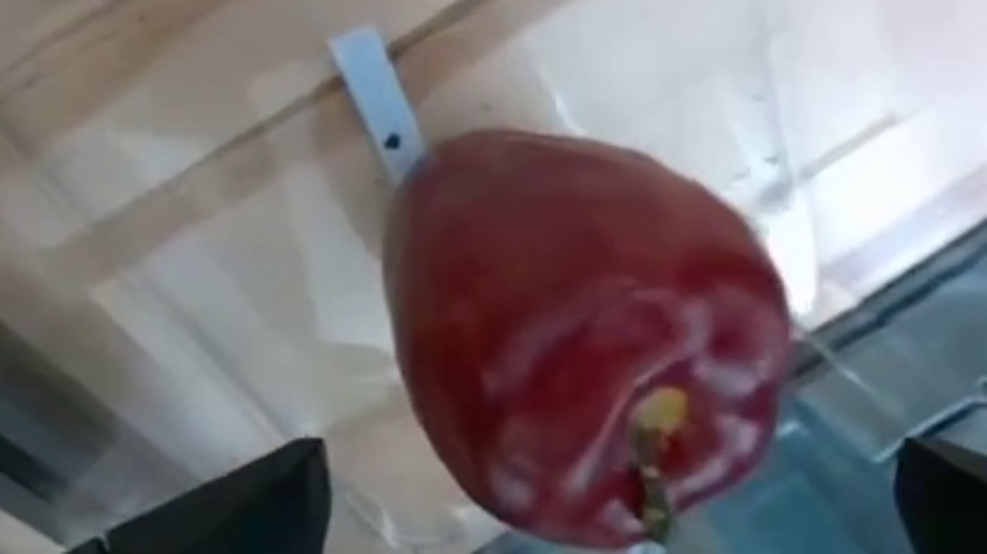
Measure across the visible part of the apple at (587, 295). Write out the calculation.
True span ≈ 6.2 cm
Edges: (534, 532), (621, 147)
Span in pixels = √((621 - 534)² + (532 - 147)²) = 395 px
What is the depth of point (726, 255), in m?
0.11
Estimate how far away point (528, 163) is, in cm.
12.8
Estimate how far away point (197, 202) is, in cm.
15.4
